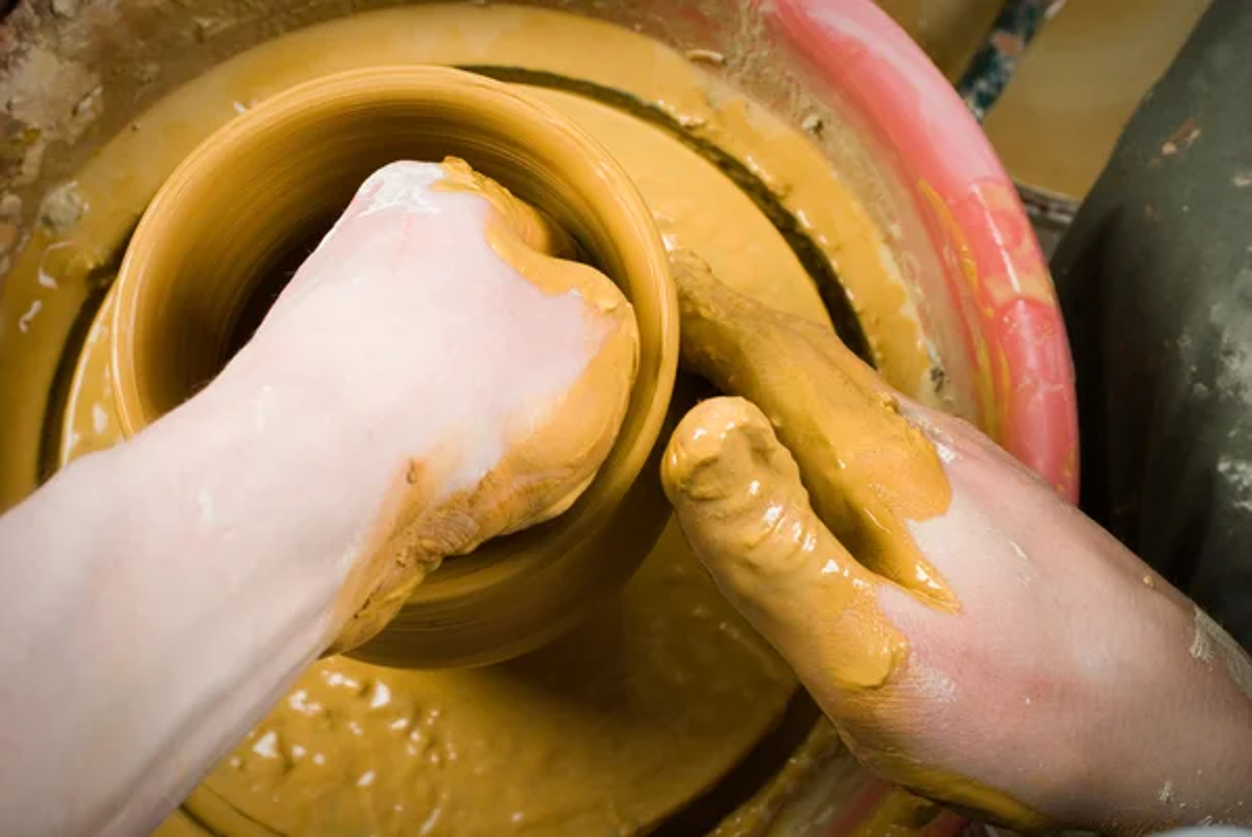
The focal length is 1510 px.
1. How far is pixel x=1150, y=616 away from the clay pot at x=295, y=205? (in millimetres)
242 mm.
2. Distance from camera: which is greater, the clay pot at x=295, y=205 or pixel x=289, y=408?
The clay pot at x=295, y=205.
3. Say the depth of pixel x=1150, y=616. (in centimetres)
38.4 cm.
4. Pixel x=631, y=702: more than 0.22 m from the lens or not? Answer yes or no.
Yes.
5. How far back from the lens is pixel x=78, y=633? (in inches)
10.8 in.
